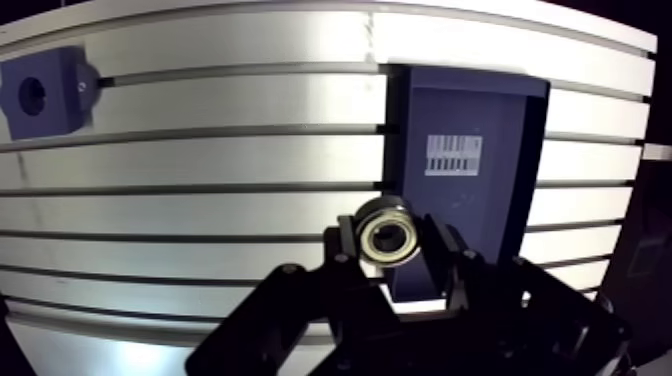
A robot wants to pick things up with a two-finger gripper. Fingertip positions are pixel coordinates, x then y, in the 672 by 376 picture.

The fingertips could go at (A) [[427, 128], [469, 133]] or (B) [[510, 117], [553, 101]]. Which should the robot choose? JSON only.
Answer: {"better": "B", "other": "misses"}

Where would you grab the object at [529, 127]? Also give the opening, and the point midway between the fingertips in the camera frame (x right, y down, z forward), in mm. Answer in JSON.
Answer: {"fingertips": [[483, 101], [484, 58]], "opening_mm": 36, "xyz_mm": [132, -91, 283]}

